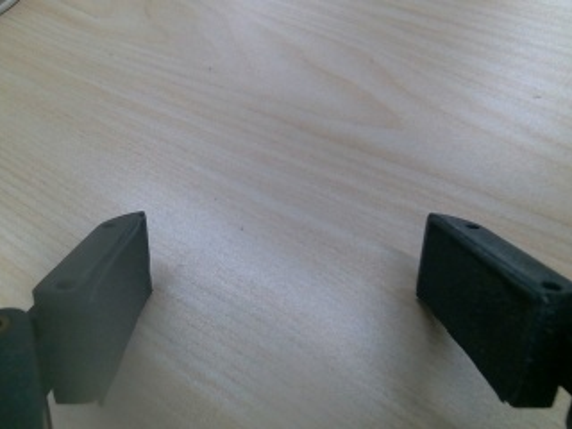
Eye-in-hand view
What's the camera depth reading for pixel x=86, y=25? Reply in plain English.
The depth of pixel x=86, y=25 is 15.2 cm.
the depth at pixel x=344, y=131? Reply in plain English.
From the lens, pixel x=344, y=131 is about 13.5 cm away.
Range to pixel x=347, y=72? Reply in plain English.
The camera is separated from pixel x=347, y=72 by 14.9 cm.
